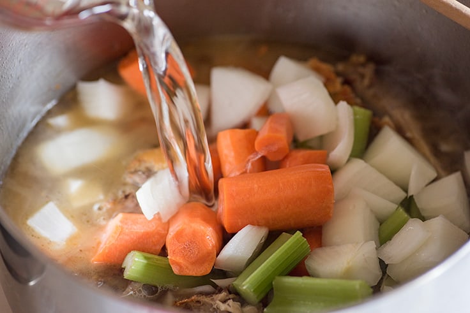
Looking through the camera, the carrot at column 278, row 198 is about 16.5 inches away.
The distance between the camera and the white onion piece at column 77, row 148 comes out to 19.1 inches.
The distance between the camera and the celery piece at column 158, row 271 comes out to 16.2 inches.
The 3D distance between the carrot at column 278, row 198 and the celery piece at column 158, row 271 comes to 2.5 inches.
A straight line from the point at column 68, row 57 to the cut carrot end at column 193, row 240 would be 6.0 inches long.
